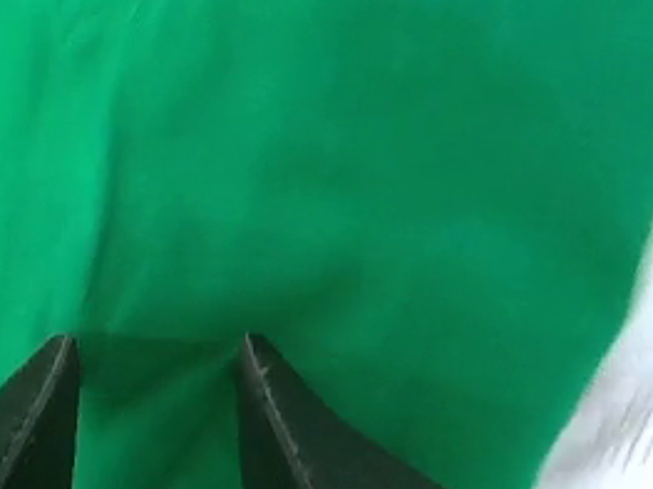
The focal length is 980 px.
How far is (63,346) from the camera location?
0.136 meters

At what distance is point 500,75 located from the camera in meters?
0.141

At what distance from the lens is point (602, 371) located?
0.474 ft

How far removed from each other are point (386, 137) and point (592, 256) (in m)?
0.033

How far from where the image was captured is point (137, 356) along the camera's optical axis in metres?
0.154

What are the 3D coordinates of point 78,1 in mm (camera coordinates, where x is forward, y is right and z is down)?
(154, -40, -40)

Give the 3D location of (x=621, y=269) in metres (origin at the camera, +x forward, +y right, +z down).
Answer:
(0.142, 0.040, 0.003)

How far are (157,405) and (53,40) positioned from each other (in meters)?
0.062

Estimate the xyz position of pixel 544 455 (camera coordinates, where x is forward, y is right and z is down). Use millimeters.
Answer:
(146, 30, 30)

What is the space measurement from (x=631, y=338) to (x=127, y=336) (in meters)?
0.074

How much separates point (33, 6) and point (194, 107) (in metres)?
0.034

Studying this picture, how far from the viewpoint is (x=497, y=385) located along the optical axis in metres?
0.145

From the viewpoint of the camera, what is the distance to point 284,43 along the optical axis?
145 mm

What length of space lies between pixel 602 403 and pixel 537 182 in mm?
32

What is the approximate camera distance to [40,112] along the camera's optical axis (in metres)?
0.156

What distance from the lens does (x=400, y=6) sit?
142mm

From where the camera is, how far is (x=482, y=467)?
0.483 ft

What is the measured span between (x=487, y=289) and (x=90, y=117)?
2.60 inches
